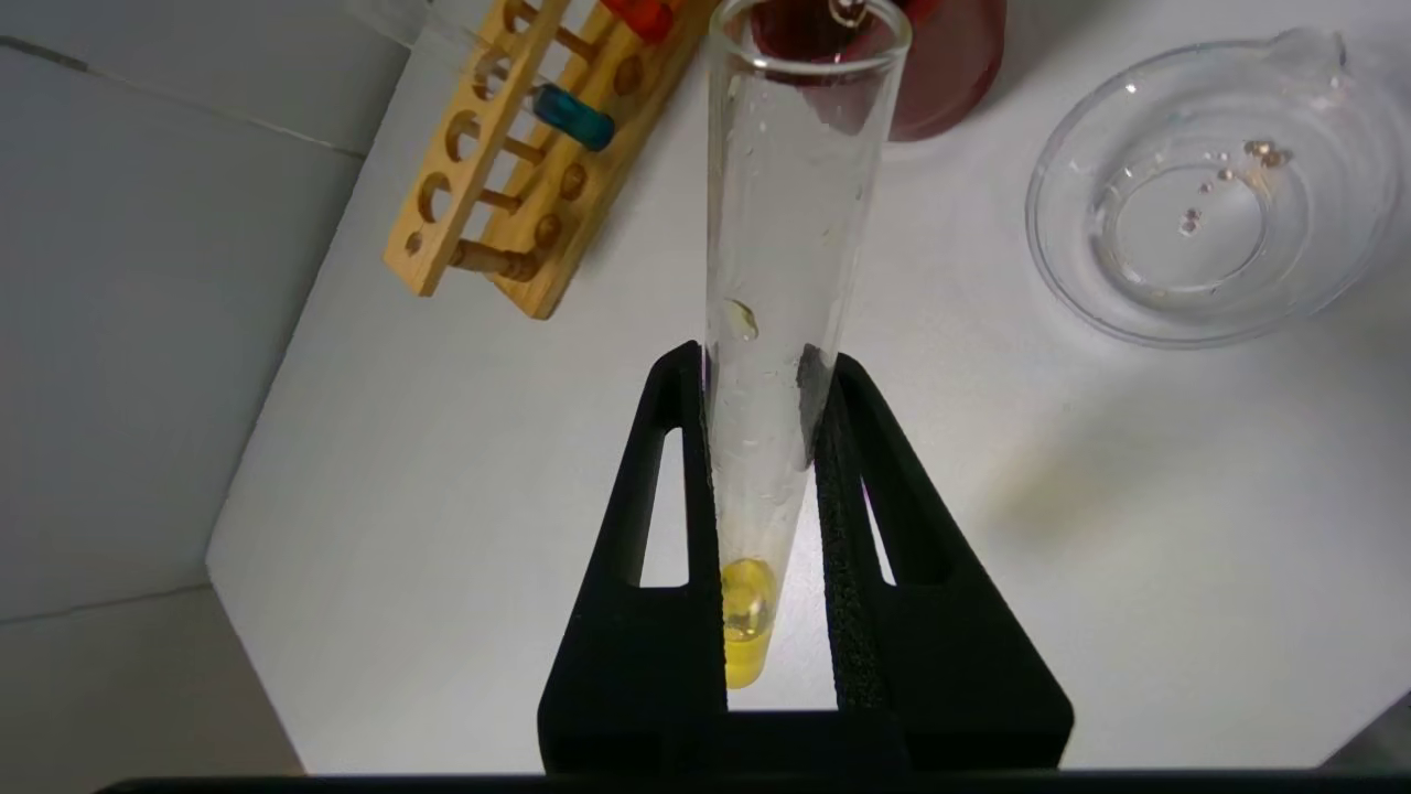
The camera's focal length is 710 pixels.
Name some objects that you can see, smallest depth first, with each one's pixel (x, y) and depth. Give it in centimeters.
1. clear glass dish: [1208, 194]; 23.5 cm
2. wooden test tube rack: [524, 215]; 39.3 cm

